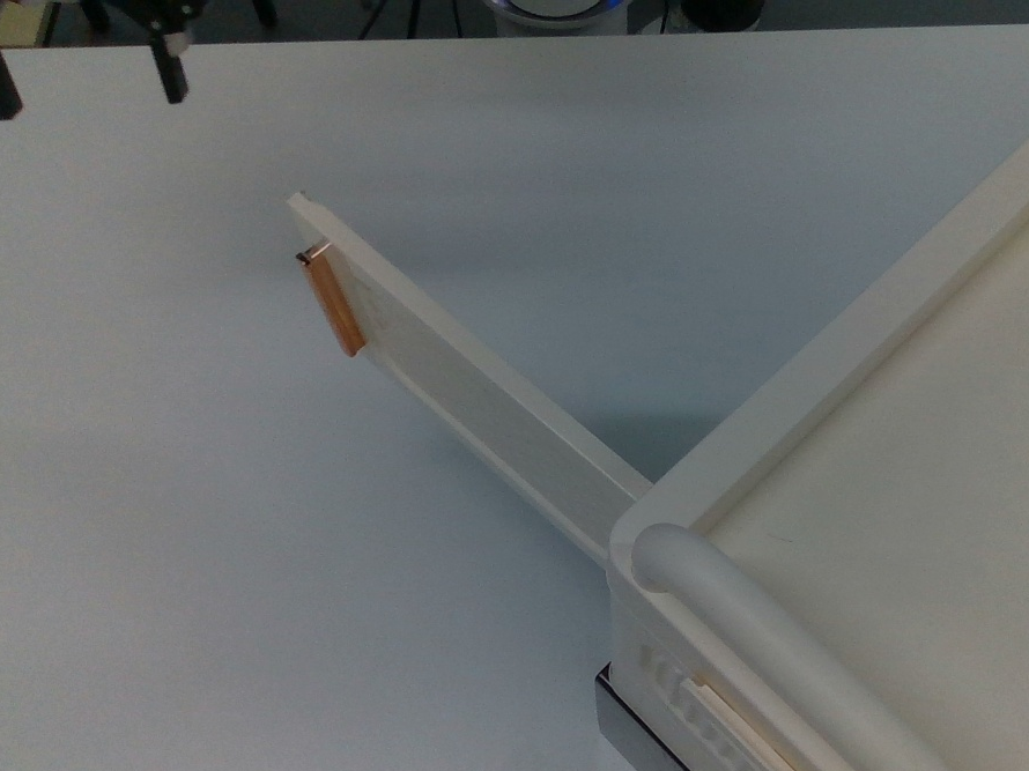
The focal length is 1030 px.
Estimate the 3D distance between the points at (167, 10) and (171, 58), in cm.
2.5
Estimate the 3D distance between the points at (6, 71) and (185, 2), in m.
0.117
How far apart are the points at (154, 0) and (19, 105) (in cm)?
10.1
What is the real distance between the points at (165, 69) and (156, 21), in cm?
2.6
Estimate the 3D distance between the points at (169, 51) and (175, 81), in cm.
1.6
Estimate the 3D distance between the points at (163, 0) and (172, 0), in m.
0.023
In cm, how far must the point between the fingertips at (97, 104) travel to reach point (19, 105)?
4.3
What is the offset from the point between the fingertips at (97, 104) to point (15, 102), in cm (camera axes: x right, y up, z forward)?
-4.2, -0.1, -0.6
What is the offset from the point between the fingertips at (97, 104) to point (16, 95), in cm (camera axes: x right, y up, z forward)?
-4.3, 0.4, -0.3
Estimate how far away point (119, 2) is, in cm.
53.4
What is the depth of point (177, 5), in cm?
54.2
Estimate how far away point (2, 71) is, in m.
0.564
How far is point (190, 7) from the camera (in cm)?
54.3
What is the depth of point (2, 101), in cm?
56.2
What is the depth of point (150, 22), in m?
0.545
